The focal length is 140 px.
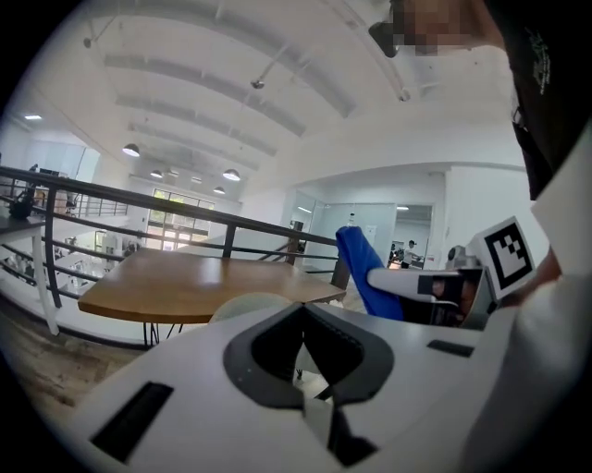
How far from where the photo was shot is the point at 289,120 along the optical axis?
2.785 m

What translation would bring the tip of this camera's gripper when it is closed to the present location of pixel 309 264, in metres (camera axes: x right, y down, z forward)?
(0.350, 0.887, 4.329)

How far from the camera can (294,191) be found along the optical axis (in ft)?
12.376

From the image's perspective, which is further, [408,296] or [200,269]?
[200,269]

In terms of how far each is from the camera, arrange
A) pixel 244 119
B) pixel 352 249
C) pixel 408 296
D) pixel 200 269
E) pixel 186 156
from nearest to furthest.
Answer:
pixel 408 296, pixel 352 249, pixel 200 269, pixel 244 119, pixel 186 156

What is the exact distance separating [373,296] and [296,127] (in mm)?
3993

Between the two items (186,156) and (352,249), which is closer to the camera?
(352,249)

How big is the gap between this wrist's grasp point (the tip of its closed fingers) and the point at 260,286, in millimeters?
504

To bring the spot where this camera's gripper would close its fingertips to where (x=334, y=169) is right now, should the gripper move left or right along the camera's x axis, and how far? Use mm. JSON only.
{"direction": "right", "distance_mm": 621}

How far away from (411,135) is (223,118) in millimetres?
4032

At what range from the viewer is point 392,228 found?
3041 mm

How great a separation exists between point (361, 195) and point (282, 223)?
230.5 cm

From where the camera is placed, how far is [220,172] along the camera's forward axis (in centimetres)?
497.1

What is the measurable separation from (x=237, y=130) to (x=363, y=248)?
4.600 metres

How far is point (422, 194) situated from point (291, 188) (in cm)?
318.9

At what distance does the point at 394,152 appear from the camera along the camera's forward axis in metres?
1.461

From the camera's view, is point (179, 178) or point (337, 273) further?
point (179, 178)

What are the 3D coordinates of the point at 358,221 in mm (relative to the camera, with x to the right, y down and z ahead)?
(1700, -410, 3762)

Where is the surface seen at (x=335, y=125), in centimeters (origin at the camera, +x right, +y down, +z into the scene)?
(76.9, -230.9, 241.1)

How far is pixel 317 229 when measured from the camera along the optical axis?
4832 mm

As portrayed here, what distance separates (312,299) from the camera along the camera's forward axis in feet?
1.741

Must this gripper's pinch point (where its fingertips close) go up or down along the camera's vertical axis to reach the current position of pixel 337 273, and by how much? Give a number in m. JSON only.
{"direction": "down", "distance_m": 0.457}

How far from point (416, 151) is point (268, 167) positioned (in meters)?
4.238

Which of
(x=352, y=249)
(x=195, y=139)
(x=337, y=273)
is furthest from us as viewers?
(x=195, y=139)

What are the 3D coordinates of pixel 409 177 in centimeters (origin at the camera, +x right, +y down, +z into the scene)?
(232.2, -121.6, 234.8)

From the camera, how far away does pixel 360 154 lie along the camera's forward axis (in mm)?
1882

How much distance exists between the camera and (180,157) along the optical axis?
12.587 feet
